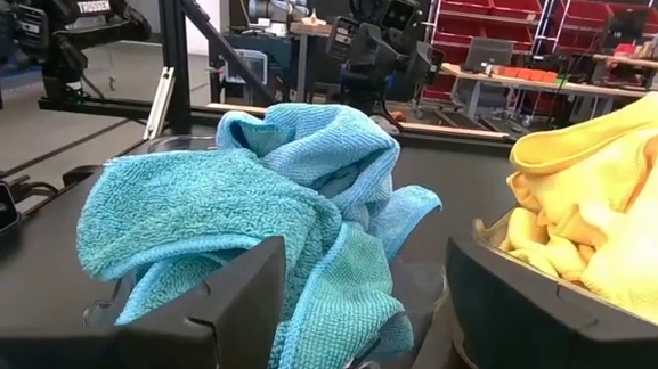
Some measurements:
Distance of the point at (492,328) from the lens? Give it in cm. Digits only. 8.1
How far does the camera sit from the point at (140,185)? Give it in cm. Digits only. 21.0
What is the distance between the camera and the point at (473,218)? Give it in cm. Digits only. 48.9
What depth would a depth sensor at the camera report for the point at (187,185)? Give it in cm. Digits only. 20.1
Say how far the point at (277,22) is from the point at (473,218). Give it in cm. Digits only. 261.4
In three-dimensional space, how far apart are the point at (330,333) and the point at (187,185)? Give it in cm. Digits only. 11.1
